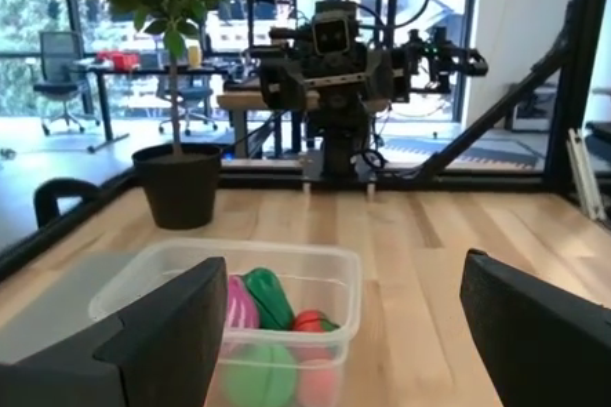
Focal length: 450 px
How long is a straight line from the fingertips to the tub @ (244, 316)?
Around 0.186 m
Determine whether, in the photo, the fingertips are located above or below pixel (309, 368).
Above
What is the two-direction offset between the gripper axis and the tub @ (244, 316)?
Left by 0.045 m, down by 0.111 m
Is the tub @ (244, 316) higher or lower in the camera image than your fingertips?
Lower
